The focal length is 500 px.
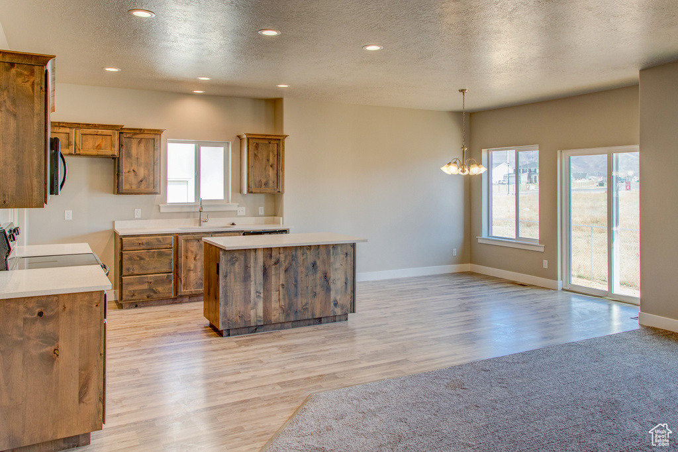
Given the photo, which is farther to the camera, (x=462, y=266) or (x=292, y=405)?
(x=462, y=266)

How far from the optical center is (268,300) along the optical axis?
4.68 m

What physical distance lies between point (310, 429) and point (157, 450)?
0.81 meters

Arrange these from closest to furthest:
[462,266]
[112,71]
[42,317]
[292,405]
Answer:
[42,317], [292,405], [112,71], [462,266]

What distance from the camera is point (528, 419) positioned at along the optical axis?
289 centimetres

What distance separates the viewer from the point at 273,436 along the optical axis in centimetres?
270

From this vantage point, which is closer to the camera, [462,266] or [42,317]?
[42,317]

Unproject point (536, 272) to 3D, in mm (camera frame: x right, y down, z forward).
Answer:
(2771, 645, 7000)

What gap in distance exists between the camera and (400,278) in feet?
24.8

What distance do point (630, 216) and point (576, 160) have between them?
104 cm

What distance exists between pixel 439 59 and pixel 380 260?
11.6 feet

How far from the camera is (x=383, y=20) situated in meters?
3.56

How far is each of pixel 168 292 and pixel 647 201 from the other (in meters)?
5.18

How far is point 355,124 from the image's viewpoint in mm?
7230

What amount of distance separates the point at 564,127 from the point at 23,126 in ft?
19.9

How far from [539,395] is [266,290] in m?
2.50

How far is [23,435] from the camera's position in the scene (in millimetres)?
2428

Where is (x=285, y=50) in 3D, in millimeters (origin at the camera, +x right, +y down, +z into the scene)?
(-470, -1531, 4348)

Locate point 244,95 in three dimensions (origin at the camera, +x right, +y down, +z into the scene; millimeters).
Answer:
(-1232, -1699, 6520)

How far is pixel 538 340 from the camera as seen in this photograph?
14.6ft

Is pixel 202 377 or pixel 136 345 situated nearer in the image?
pixel 202 377

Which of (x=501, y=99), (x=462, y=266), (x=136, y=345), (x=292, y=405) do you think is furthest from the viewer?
(x=462, y=266)

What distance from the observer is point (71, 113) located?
576 centimetres
